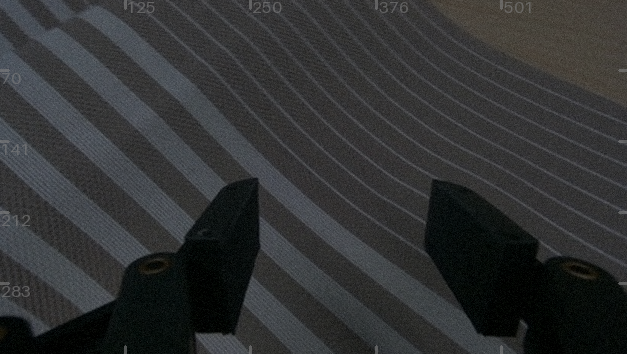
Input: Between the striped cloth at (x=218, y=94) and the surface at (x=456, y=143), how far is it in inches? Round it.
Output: approx. 6 in
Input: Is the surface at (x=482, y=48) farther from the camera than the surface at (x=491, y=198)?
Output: yes
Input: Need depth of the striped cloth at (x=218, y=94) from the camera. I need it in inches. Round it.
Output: approx. 8 in
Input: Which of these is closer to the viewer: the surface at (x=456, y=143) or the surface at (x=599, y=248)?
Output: the surface at (x=599, y=248)
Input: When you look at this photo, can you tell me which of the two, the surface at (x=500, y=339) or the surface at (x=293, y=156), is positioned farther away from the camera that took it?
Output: the surface at (x=293, y=156)
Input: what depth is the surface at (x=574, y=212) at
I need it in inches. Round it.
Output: approx. 6 in
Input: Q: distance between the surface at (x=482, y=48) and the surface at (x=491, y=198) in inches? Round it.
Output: approx. 4 in
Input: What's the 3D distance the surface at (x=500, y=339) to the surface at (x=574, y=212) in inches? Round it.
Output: approx. 3 in
